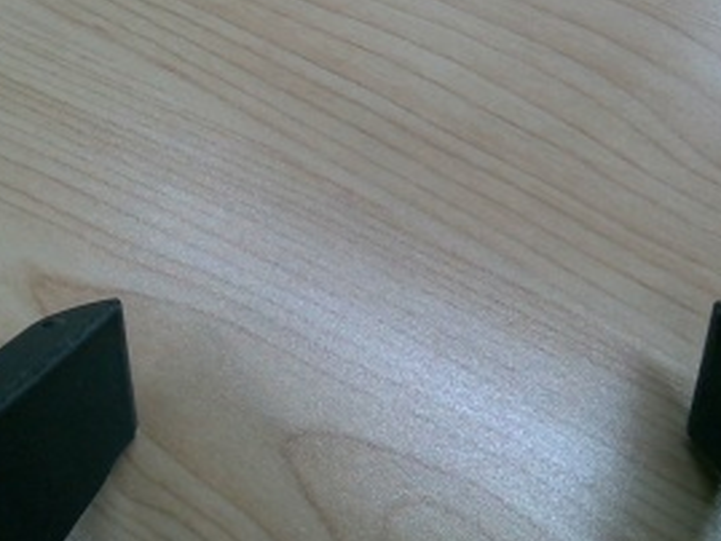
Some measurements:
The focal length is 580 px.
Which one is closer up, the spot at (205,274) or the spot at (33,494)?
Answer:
The spot at (33,494)
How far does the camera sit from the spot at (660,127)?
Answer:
0.125m
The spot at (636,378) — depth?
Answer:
0.099m
